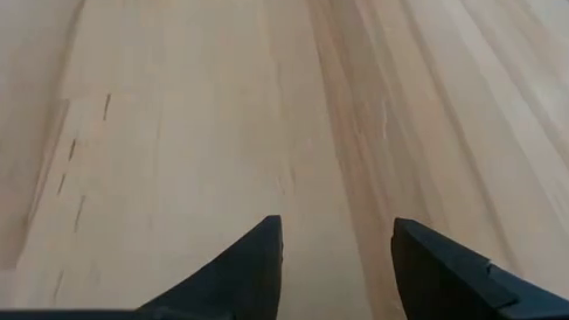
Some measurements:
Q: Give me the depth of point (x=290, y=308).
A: 0.117 m
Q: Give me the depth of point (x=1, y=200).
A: 0.141 m
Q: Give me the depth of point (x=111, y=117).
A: 0.161 m
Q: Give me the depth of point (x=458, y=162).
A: 0.144 m
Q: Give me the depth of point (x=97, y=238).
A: 0.132 m
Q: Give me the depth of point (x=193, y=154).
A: 0.150 m
